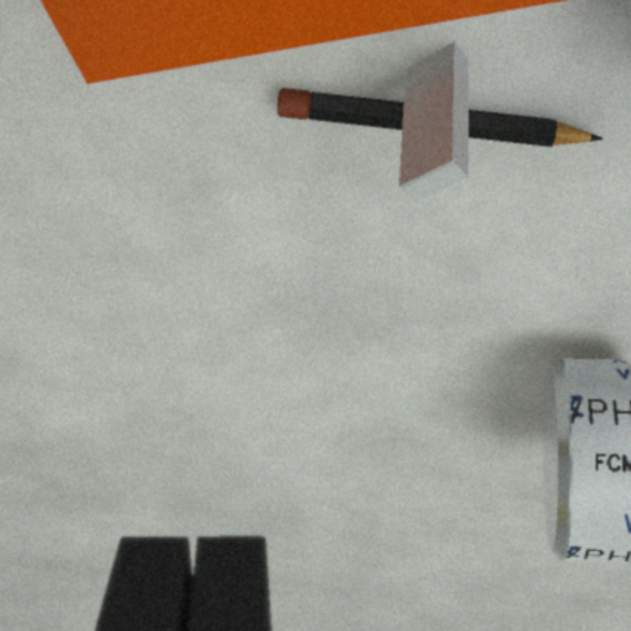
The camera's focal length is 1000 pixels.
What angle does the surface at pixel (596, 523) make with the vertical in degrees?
66°

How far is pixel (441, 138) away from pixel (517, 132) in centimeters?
5.1 centimeters

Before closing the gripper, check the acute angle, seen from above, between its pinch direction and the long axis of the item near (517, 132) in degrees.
3°

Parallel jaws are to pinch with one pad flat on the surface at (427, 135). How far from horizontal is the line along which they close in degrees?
0°

